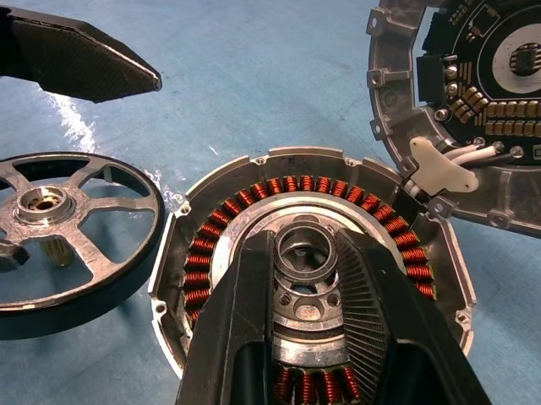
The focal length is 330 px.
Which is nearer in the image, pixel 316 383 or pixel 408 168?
pixel 316 383

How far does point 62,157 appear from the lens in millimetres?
152

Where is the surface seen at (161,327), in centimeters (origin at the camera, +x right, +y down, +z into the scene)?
(-2.9, 3.5, 9.1)

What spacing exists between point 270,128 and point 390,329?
0.497 ft

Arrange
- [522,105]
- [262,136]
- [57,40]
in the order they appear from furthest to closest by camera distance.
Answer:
1. [262,136]
2. [57,40]
3. [522,105]

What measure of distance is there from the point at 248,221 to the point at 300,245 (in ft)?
0.068

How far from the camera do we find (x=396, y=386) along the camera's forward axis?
0.063 m

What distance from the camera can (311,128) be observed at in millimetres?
195

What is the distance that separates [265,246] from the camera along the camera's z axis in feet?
0.291

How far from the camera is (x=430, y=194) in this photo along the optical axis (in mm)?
113

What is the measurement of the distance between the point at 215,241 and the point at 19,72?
98 millimetres

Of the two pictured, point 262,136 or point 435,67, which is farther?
point 262,136

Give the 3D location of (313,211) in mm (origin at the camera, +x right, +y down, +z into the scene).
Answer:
(17, 3, 120)

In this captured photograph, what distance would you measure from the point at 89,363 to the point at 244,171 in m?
0.090

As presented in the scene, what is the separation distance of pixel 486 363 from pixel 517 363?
11 millimetres

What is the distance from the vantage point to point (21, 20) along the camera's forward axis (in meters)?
0.111

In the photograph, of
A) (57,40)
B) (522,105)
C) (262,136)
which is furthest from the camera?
(262,136)

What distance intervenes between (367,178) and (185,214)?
70 mm

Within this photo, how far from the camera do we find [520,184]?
0.300 ft

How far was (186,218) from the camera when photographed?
117mm

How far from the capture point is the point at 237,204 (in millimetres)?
126

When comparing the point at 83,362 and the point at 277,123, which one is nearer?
the point at 83,362

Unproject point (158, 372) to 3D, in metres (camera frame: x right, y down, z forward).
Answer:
(-0.038, 0.060, 0.116)
